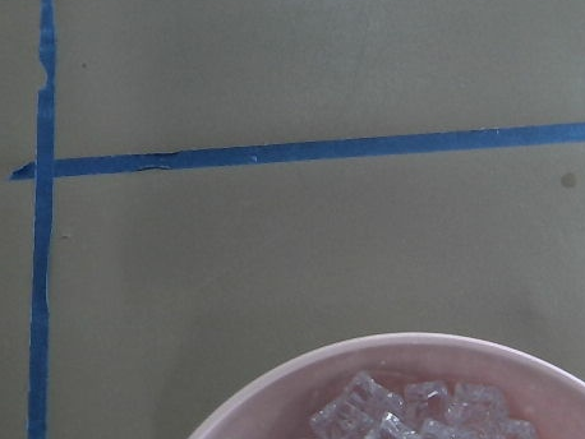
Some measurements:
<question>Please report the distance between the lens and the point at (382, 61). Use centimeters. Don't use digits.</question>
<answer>Thirty-two centimetres.</answer>
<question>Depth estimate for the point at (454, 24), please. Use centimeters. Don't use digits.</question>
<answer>Thirty-two centimetres.</answer>
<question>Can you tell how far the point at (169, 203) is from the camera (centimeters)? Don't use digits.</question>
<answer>Thirty-two centimetres.</answer>
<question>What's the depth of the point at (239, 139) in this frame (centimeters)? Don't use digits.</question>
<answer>Thirty-two centimetres.</answer>
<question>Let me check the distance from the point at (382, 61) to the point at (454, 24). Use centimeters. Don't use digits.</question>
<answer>Four centimetres.</answer>
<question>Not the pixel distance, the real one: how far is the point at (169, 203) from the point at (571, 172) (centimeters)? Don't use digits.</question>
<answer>Twenty-one centimetres.</answer>
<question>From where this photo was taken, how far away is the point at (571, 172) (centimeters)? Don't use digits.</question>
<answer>Thirty centimetres.</answer>
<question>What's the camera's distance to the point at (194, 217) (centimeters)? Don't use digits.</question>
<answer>Thirty-one centimetres.</answer>
